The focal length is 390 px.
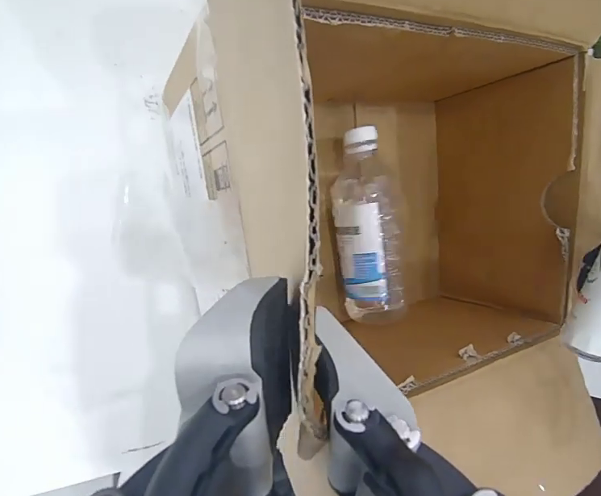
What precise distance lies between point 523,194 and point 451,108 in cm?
10.8

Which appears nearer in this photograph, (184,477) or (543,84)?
(184,477)

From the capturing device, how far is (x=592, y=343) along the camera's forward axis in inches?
10.89

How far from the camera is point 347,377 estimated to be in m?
0.094

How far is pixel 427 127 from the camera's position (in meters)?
0.395

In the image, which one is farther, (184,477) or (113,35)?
(113,35)

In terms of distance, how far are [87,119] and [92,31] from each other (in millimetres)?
64

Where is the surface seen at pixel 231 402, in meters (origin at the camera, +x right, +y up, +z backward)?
(-0.015, -0.034, -0.081)

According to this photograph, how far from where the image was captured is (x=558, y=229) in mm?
315

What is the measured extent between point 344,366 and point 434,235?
34.3 cm

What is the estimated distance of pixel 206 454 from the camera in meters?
0.070

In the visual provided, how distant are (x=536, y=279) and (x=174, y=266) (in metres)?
0.317

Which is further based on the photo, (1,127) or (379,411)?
(1,127)

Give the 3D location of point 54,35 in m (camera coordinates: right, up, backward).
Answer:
(-0.178, 0.154, -0.296)

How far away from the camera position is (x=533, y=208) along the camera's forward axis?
1.088 feet

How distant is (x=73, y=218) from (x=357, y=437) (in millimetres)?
302

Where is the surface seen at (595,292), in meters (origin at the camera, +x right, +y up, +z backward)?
(0.216, -0.031, -0.273)

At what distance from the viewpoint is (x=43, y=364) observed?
29.3cm

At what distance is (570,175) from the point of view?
30.8 centimetres

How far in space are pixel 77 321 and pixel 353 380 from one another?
29.0 centimetres

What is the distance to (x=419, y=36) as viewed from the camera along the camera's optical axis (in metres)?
0.248
